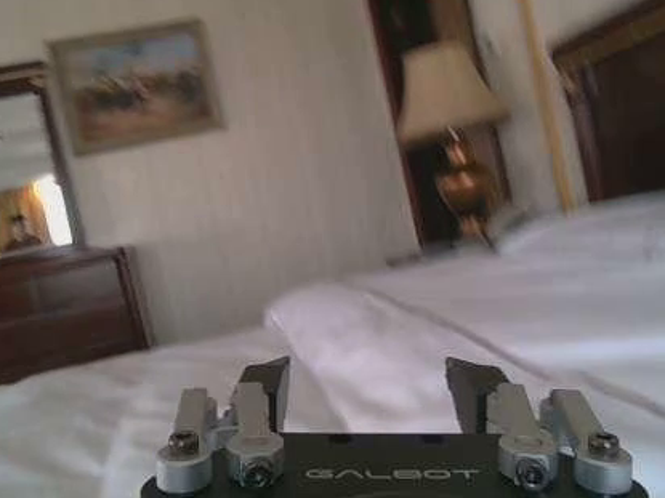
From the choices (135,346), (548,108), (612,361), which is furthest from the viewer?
(135,346)

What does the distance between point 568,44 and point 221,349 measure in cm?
131.7

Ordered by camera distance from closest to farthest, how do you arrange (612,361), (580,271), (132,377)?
(612,361), (580,271), (132,377)

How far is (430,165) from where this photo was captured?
340.1 centimetres

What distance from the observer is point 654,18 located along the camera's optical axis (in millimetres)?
1483

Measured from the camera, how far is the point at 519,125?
7.427 feet

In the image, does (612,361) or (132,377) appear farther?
(132,377)

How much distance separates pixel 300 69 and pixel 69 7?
1221 mm

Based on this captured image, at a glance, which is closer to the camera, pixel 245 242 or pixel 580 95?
pixel 580 95

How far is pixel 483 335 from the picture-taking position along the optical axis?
687 mm

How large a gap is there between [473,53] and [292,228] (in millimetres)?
1420

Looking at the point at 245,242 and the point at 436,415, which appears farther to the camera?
the point at 245,242

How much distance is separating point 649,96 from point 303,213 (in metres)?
2.12

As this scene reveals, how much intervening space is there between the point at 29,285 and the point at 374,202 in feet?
5.89

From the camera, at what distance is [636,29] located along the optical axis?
154.9 centimetres

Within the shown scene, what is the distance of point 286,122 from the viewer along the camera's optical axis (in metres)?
3.43

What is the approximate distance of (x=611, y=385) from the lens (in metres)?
0.48

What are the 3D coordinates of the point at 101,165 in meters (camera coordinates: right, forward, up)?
(-1.182, 3.229, 0.429)

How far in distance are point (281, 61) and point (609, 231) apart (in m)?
2.49

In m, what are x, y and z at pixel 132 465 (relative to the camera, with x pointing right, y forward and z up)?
(-0.216, 0.686, -0.234)

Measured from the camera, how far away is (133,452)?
0.72 m

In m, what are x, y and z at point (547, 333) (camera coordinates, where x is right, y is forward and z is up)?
(0.213, 0.619, -0.084)

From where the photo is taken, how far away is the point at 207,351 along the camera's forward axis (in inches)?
52.18
